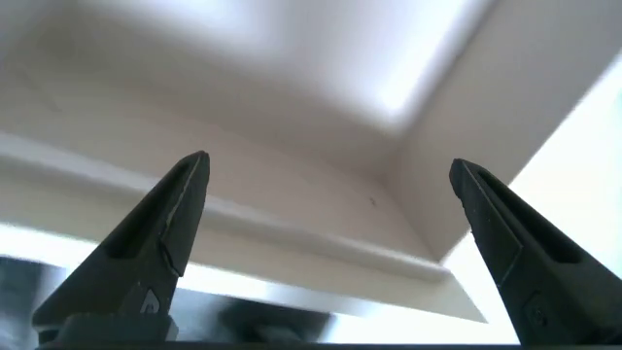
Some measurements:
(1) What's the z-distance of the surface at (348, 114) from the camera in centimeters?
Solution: 33.9
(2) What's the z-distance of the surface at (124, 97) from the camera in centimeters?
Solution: 27.1
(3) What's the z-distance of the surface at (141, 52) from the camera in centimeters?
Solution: 27.5
